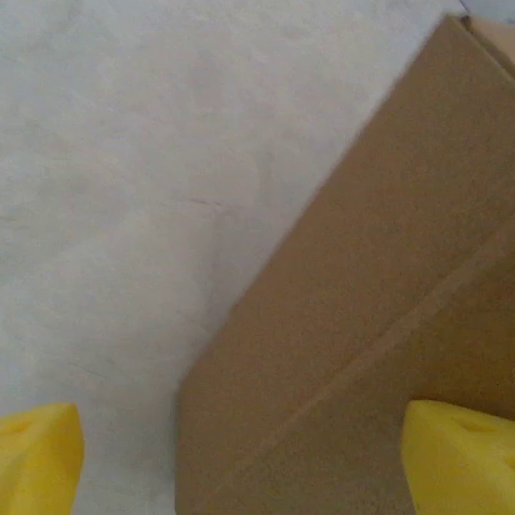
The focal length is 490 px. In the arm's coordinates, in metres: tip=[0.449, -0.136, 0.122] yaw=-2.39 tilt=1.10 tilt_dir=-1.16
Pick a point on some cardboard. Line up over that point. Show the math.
Cardboard: pixel (463, 266)
Going straight down, the gripper lands at: (78, 477)
Offset right in the picture ≈ 0.011 m
Offset up in the picture ≈ 0.018 m
Picture right, in the arm's axes = (cos(yaw), sin(yaw)) = (cos(-2.39), sin(-2.39)) = (-0.731, -0.683)
Picture up, in the arm's axes = (-sin(yaw), cos(yaw)) = (0.683, -0.731)
Move = offset right × picture right + offset up × picture up = 0.011 × (-0.731, -0.683) + 0.018 × (0.683, -0.731) = (0.004, -0.021) m
Target = tip + move = (0.449, -0.136) + (0.004, -0.021) = (0.453, -0.157) m
Distance to move = √(0.004² + (-0.021)²) = 0.021 m
Already lined up (within 0.02 m)? 0.021 ≥ 0.02, so no
